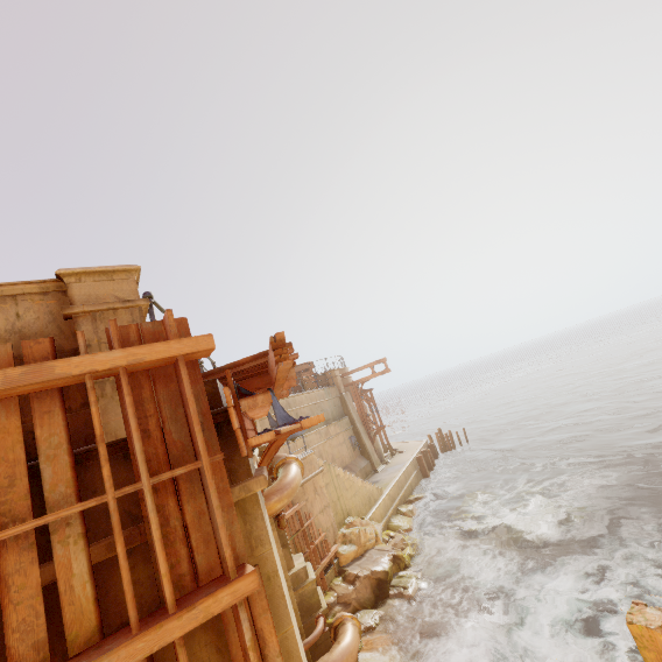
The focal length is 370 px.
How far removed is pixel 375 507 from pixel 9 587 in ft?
51.8

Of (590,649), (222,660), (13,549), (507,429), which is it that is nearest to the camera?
(13,549)

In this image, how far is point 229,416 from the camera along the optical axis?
349 centimetres

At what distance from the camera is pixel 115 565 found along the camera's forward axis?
2.80m

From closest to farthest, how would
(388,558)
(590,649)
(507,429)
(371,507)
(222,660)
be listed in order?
(222,660) → (590,649) → (388,558) → (371,507) → (507,429)

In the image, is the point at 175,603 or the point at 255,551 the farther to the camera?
the point at 255,551

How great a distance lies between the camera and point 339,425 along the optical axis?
2290 cm

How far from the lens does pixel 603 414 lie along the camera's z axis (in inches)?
1098

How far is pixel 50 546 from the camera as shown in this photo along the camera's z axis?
8.76 ft

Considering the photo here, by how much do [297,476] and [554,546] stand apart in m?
9.93

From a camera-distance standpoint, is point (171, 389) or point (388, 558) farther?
point (388, 558)

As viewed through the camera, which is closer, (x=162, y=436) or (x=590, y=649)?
(x=162, y=436)

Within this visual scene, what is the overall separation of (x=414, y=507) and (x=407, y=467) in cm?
335

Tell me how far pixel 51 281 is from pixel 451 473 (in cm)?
2790

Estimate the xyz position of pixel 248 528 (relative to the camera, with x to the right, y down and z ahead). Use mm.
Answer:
(-700, 1696, 3282)

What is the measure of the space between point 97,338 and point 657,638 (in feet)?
22.6

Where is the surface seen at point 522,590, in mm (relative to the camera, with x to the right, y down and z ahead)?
(5609, 7568, 10947)

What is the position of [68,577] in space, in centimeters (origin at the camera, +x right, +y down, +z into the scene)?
(-173, 163, 258)

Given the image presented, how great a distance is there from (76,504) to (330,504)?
40.3 ft

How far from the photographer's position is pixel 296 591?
889cm

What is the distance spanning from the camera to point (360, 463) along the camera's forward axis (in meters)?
22.9

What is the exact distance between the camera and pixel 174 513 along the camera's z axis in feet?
9.74

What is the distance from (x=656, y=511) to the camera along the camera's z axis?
12.9m
